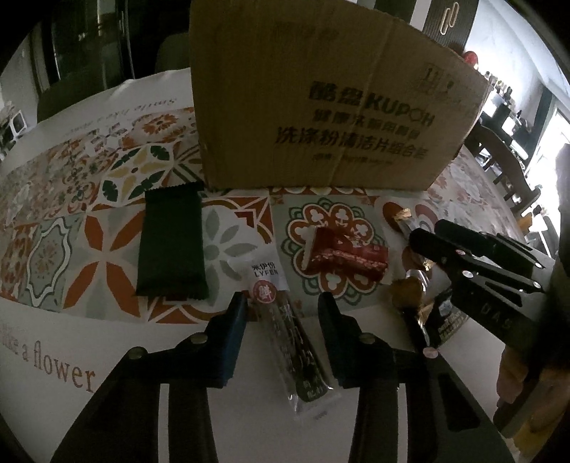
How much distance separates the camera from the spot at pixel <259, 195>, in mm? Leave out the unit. 172
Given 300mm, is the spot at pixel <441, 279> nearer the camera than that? Yes
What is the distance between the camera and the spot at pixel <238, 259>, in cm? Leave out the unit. 14
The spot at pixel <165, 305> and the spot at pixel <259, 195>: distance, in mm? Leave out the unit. 109
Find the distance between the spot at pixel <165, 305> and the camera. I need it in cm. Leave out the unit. 12
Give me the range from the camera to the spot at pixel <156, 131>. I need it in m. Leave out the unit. 0.21
